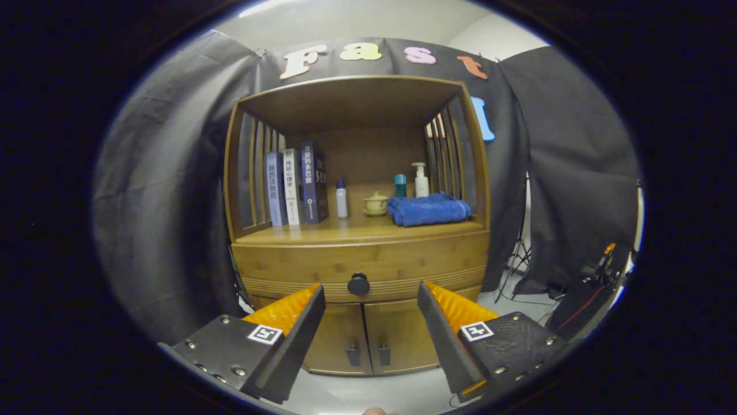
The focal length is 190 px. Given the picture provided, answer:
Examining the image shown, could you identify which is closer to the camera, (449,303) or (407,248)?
(449,303)

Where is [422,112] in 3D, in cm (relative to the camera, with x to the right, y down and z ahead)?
(15.9, -37.6, 50.5)

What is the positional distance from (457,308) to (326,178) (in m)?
0.650

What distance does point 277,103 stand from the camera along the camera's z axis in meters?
0.356

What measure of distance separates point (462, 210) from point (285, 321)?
401 millimetres

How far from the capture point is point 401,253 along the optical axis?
1.059ft

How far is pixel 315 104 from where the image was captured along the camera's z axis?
41.1cm

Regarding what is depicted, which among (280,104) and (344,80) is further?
(280,104)

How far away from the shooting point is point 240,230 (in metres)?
0.350

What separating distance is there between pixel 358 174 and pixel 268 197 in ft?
1.089

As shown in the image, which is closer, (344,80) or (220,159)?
(344,80)

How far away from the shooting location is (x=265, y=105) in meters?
0.349

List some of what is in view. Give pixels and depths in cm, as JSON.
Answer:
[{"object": "drawer", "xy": [360, 266], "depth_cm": 32.3}]

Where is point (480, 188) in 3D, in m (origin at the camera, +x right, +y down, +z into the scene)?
(0.226, -0.065, 0.347)

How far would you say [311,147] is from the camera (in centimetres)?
49.9

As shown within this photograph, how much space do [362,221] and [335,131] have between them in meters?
0.427

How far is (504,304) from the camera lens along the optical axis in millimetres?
866

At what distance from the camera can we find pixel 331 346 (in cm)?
35.2
